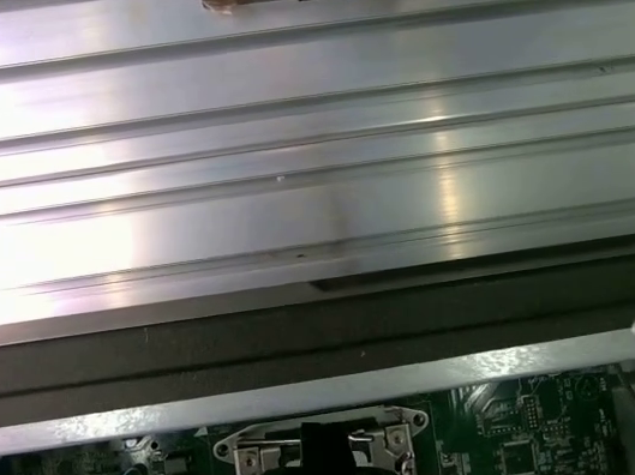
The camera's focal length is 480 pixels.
Looking through the camera, the point at (599, 167) is about 275 mm away.
Looking through the camera, the point at (537, 446) is about 228 mm away.
Looking through the camera, the point at (520, 442) is about 227 mm away.
Looking through the camera, the point at (4, 470) is about 214 mm away.
Looking through the camera, the point at (466, 150) is about 270 mm away.
Looking through the camera, the point at (516, 397) is about 229 mm away.
Measured in 3D, the distance from the point at (466, 150) to the point at (4, 470) is 285 mm.
The range from the camera to the point at (37, 82) is 252 mm.
